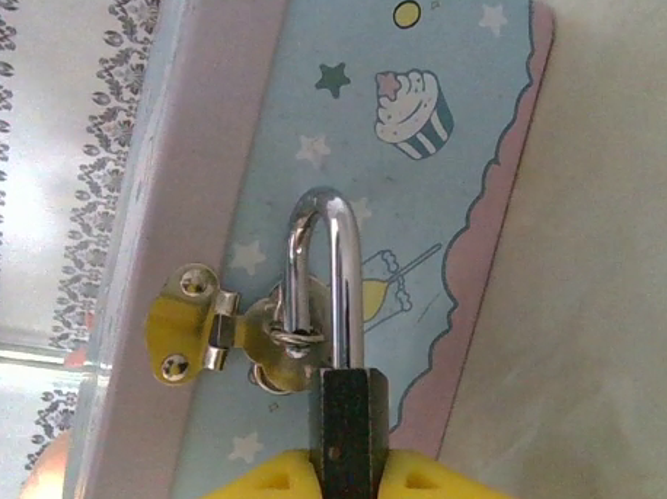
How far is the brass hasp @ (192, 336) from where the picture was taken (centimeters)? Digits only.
10.2
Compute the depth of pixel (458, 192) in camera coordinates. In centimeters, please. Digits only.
12.0
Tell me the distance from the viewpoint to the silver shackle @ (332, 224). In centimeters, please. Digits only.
9.5
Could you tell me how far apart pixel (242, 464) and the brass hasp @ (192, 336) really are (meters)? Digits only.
0.030
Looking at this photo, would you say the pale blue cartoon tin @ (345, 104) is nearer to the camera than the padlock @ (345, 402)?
no
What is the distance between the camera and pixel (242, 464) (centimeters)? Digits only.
11.2
